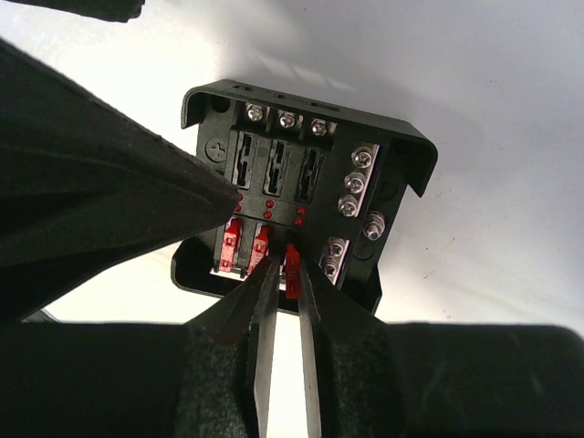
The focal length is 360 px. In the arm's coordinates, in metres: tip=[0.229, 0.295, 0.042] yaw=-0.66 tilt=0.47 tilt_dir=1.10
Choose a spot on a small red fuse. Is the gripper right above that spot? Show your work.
Small red fuse: pixel (232, 233)
Spot straight below the gripper: (281, 263)
Gap right in the image: about -0.020 m
Gap up in the image: about 0.014 m
Image right, in the arm's axes = (cos(yaw), sin(yaw)) = (cos(-0.66), sin(-0.66)) = (0.790, -0.613)
Image up, in the arm's axes = (-sin(yaw), cos(yaw)) = (0.613, 0.790)
Move = gap right * image right + gap up * image up = -0.020 * (0.790, -0.613) + 0.014 * (0.613, 0.790) = (-0.007, 0.023) m
Goal = tip + move = (0.229, 0.295) + (-0.007, 0.023) = (0.222, 0.318) m
Length of the move = sqrt((-0.007)^2 + 0.023^2) = 0.024 m
Lined up (within 0.02 m)? 0.024 >= 0.02, so no
